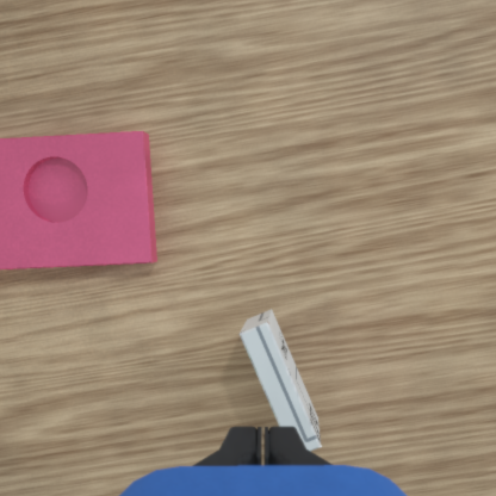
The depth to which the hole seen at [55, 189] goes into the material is 0.5 cm.
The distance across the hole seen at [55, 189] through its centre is 2.8 cm.
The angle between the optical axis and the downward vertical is 6°.
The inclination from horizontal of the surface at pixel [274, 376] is 0°.
